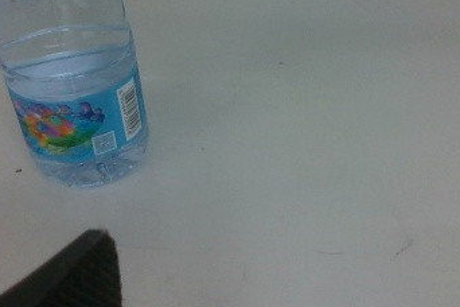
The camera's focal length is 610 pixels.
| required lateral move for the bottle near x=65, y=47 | left |
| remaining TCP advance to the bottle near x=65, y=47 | 7.0 inches |
